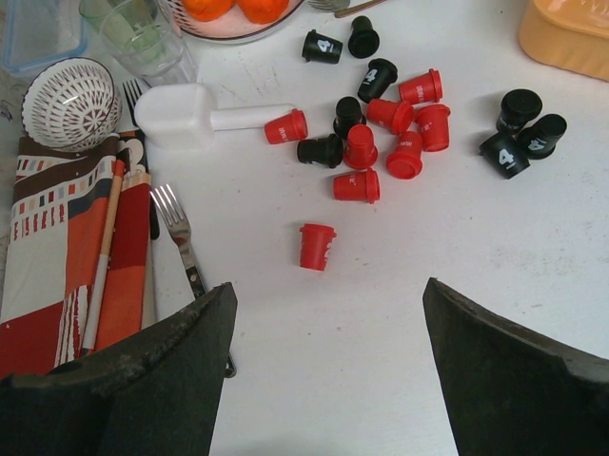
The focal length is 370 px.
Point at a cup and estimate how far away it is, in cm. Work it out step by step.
Pixel: (140, 33)
Edges: (116, 59), (180, 32)
Apparent span = sqrt((180 - 116)**2 + (59 - 32)**2) = 69 px
Real span ~ 7.8 cm
Distance from the camera = focal length * real span / apparent span = 370 * 7.8 / 69 = 41.8 cm
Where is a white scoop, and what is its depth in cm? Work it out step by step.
Pixel: (178, 116)
Edges: (136, 119), (289, 111)
Apparent span = sqrt((289 - 136)**2 + (119 - 111)**2) = 153 px
Real span ~ 17.2 cm
Distance from the camera = focal length * real span / apparent span = 370 * 17.2 / 153 = 41.6 cm
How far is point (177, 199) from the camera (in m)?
0.42
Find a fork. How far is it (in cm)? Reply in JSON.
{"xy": [169, 208], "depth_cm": 41.7}
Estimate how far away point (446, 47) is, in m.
0.44
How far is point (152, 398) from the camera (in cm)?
7.6
